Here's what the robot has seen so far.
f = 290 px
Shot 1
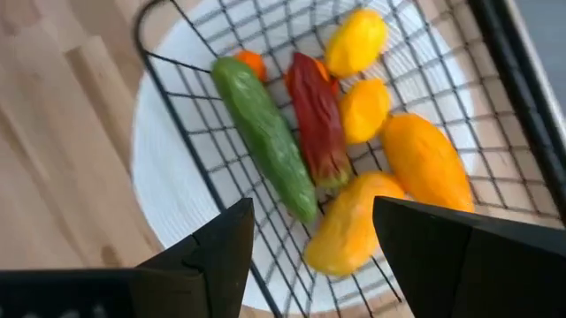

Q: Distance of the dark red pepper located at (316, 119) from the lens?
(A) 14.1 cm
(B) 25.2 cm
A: (B) 25.2 cm
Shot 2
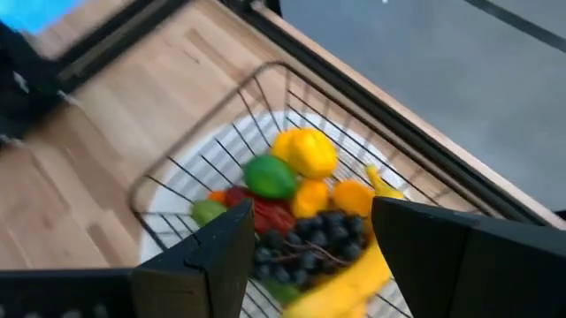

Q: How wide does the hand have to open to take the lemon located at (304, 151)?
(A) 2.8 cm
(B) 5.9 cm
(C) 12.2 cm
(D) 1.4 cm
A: (B) 5.9 cm
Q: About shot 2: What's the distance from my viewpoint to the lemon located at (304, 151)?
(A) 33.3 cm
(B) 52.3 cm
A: (A) 33.3 cm
